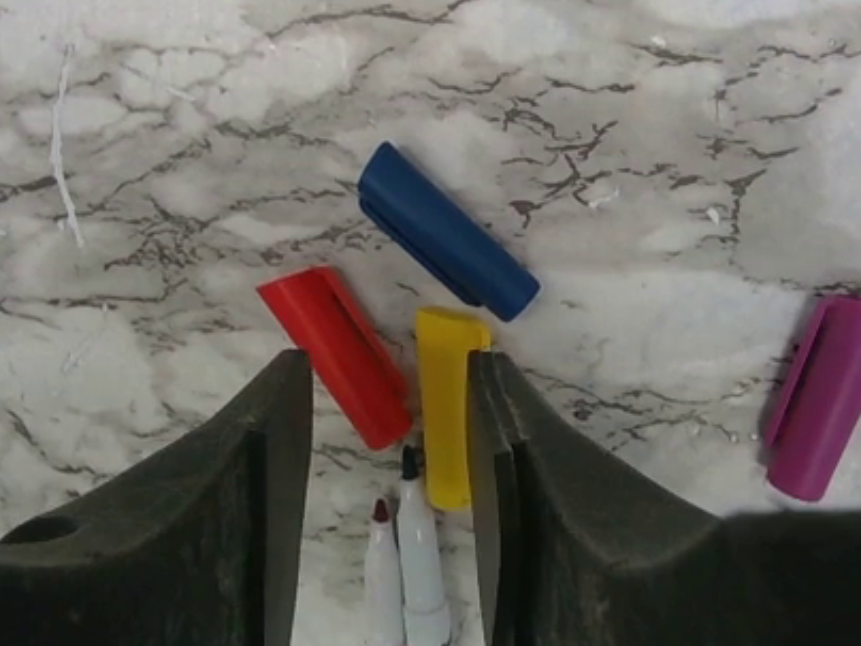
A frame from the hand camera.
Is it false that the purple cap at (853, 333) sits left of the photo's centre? yes
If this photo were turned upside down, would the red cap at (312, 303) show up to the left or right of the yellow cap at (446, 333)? right
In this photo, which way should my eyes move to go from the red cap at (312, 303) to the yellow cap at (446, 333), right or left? right
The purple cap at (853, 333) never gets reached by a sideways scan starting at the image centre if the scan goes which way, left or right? left
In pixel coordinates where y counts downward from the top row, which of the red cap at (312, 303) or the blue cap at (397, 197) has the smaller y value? the blue cap
